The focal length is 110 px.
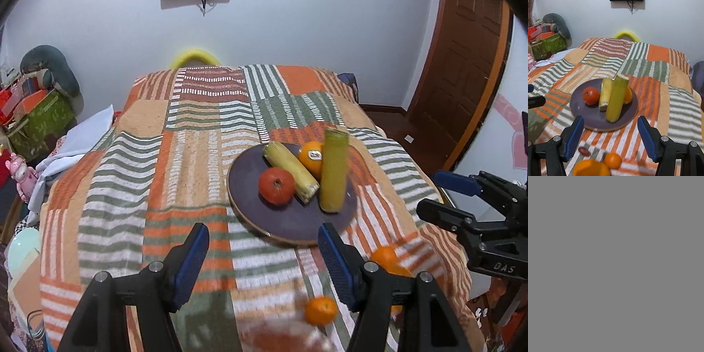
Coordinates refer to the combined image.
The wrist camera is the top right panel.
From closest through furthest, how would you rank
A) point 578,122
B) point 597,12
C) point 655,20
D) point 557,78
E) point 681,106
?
point 578,122 → point 681,106 → point 557,78 → point 655,20 → point 597,12

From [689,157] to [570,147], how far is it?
91mm

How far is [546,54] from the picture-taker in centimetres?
122.5

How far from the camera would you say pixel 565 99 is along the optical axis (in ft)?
1.004

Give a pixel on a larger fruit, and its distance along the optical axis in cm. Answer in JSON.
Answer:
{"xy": [591, 173], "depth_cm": 12.7}

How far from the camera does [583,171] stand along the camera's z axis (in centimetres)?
12.8

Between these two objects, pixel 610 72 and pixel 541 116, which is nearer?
pixel 541 116

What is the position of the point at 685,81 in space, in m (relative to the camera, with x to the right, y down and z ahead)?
(0.311, -0.034, 0.394)

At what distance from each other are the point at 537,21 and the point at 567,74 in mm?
1880

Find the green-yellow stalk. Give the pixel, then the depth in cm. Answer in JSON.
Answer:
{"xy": [616, 98], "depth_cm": 23.8}

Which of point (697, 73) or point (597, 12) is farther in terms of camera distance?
point (597, 12)

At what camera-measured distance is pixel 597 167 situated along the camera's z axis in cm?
13.8

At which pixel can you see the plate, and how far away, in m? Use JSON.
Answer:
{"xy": [578, 107], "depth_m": 0.279}

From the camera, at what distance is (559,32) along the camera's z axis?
130.4cm

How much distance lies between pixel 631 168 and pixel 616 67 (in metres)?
0.384

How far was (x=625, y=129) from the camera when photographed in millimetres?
241

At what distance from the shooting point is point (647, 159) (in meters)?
0.188

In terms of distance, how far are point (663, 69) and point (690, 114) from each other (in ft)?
0.723

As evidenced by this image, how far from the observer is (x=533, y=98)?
128mm

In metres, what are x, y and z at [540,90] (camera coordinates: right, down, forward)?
(-0.284, 0.009, 0.325)
